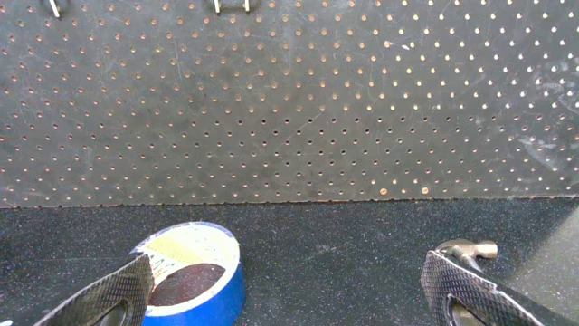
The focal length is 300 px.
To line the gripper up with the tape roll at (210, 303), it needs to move 6 centimetres to the left.
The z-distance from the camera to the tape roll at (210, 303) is 21 centimetres.
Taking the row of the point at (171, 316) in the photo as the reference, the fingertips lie above it.
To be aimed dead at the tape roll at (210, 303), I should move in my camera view down.
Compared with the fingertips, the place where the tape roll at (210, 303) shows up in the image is lower.
